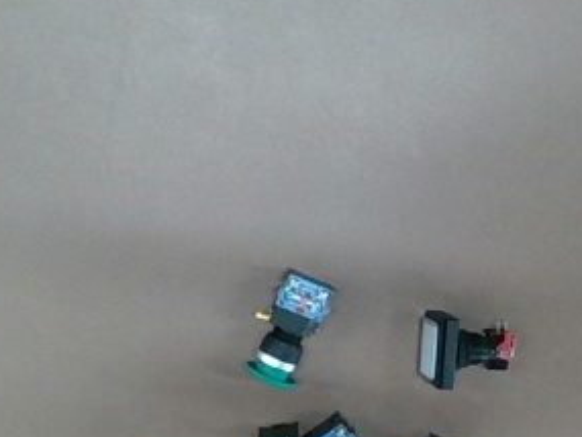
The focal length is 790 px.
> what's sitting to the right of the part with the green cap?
a black part with a pale rectangular face and a bit of red at its other end is to the right of it.
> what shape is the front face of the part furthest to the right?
it looks rectangular.
> Check: the green-capped push buttons @ [319, 427] nearer than 100 centimeters to camera?
yep
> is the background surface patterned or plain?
plain, no obvious pattern
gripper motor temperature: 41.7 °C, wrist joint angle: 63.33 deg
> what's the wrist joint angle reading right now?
the wrist joint angle is 63.33 deg.
